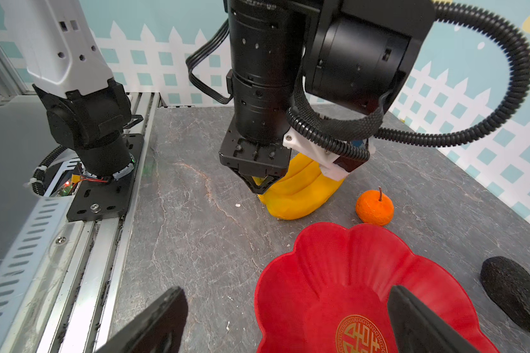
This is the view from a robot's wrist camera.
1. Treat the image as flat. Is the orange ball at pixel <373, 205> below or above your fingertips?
above
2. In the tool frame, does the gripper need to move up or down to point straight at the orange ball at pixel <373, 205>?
down
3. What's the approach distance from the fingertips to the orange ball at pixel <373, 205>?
roughly 9.2 in
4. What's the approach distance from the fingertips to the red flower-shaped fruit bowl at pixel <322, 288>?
roughly 5.1 in
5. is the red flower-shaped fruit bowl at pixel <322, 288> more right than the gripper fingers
yes
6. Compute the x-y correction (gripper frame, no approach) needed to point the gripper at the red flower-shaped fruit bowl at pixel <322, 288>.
2.0 in right, 6.3 in down
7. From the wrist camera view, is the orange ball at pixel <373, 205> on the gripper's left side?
no
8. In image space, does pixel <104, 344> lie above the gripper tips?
no
